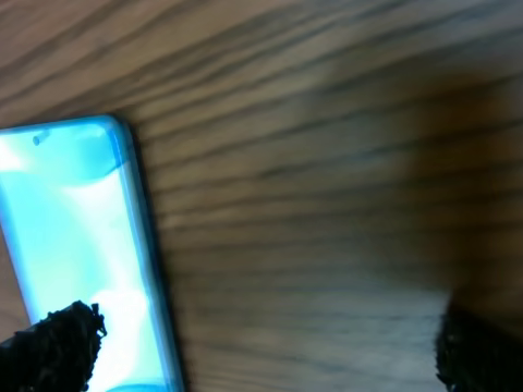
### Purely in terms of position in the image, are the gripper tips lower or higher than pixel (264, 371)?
In the image, the gripper tips appear higher than pixel (264, 371).

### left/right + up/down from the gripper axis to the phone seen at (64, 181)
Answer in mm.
Move 71 millimetres to the left and 26 millimetres up.

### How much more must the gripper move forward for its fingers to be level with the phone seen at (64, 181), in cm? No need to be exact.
It's 4 centimetres.

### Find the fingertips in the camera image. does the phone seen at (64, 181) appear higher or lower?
In the camera image, the phone seen at (64, 181) appears higher than the fingertips.

